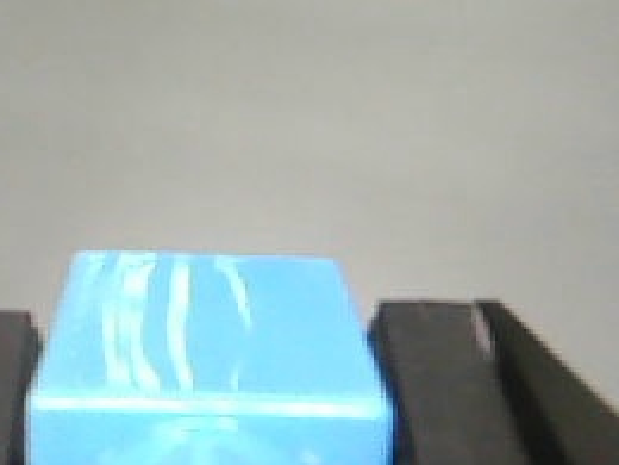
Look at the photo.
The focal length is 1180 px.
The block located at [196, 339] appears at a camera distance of 109mm.
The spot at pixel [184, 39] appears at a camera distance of 1766mm.
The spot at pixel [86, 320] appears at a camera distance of 111mm.
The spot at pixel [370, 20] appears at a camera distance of 1839mm.
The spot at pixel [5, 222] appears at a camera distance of 1500mm.
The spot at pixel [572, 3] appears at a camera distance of 1915mm.
